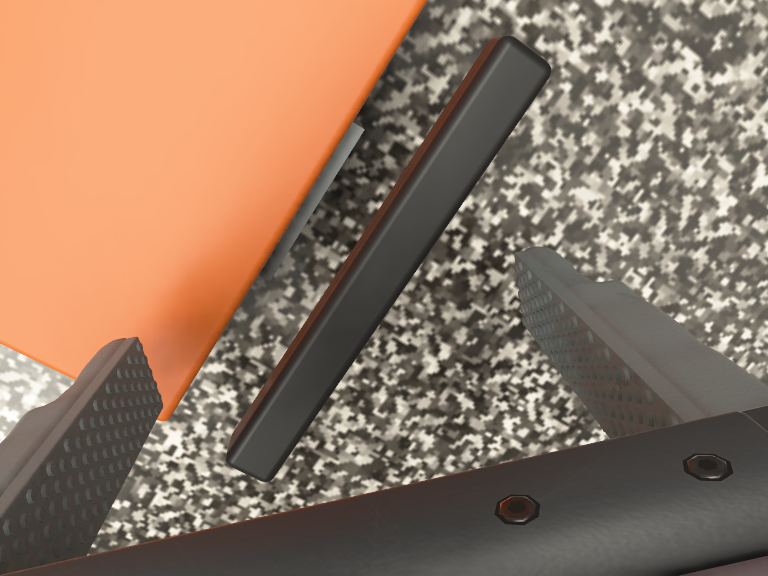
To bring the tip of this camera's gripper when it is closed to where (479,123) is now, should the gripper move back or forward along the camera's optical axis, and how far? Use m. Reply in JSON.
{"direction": "back", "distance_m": 0.031}

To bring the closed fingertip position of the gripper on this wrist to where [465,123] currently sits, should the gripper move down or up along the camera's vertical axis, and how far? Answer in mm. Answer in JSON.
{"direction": "up", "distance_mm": 53}

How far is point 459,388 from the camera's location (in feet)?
1.002

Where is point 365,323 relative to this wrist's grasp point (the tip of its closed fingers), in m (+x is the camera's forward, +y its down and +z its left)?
(-0.016, -0.003, -0.009)

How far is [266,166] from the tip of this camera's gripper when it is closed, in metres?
0.053

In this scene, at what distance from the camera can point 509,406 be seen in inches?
12.23

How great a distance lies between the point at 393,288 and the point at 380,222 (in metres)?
0.018

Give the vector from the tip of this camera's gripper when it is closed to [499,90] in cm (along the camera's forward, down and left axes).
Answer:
(-3.3, -6.1, -4.3)

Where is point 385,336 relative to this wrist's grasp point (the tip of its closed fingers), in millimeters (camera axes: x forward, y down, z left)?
(109, 10, -15)

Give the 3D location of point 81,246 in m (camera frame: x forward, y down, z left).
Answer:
(0.191, -0.013, 0.093)

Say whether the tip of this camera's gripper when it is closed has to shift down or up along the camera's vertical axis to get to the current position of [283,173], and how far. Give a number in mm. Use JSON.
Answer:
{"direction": "up", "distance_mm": 47}

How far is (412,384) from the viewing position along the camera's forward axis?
30.3 centimetres

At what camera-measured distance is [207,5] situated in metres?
0.172

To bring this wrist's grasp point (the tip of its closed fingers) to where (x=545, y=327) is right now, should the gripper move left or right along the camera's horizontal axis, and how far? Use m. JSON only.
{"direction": "right", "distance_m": 0.056}

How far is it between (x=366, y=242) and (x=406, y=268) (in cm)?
1.3

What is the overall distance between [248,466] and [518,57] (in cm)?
13.2

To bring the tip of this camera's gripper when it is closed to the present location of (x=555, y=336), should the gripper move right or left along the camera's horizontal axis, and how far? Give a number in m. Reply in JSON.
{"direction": "right", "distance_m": 0.057}

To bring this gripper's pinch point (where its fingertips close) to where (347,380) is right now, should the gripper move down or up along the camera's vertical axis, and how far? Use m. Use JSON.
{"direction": "down", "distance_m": 0.032}

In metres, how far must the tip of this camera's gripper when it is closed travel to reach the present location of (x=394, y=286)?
0.029

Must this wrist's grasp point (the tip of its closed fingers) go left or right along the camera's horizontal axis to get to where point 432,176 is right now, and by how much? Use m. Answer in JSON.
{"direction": "right", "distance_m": 0.027}
